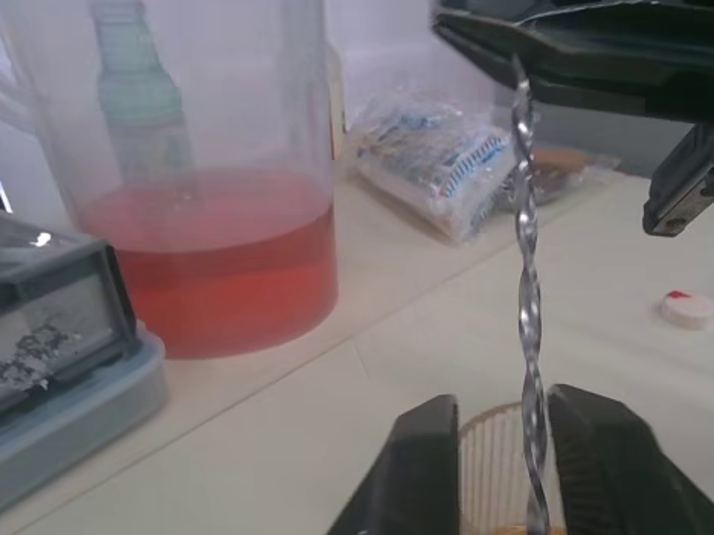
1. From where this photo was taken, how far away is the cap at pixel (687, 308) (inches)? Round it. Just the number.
16
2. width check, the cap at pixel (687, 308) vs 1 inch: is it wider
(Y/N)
Y.
